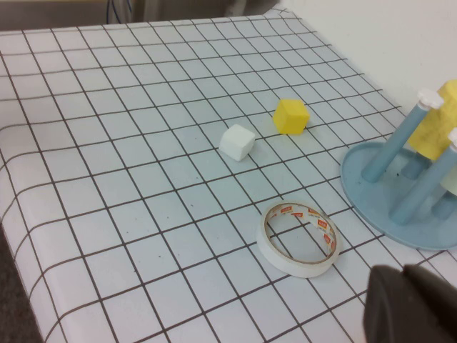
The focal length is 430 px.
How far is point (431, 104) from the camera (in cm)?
46.1
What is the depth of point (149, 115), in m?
0.556
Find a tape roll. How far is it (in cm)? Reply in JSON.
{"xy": [294, 267], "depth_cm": 43.1}
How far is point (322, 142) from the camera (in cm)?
60.7
